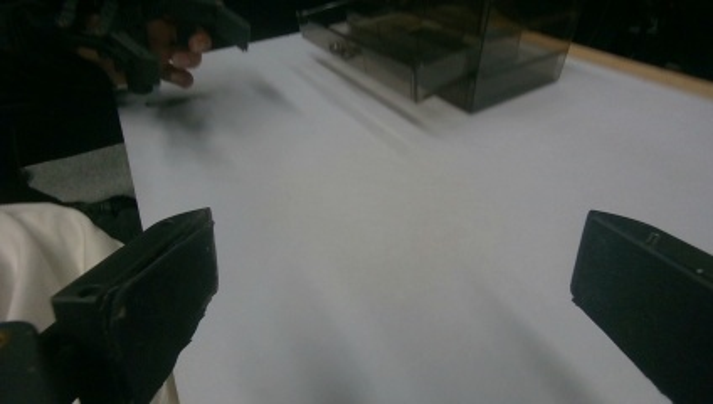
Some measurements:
- distance between the spot at pixel (501, 110) and the spot at pixel (377, 169) (mm): 155
- distance between the spot at pixel (409, 159) and the spot at pixel (169, 68) (mm): 263
- distance between the spot at pixel (285, 308) and the spot at pixel (594, 295) (mm): 160
